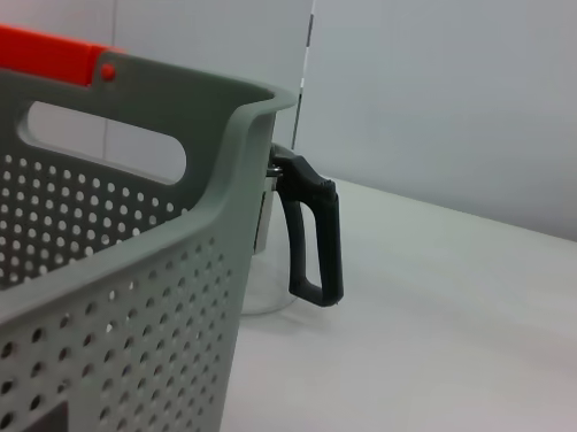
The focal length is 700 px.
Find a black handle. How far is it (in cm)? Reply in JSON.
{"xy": [299, 184], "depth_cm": 49.5}
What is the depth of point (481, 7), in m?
0.820
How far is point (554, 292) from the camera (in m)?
0.665
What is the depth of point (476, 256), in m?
0.722
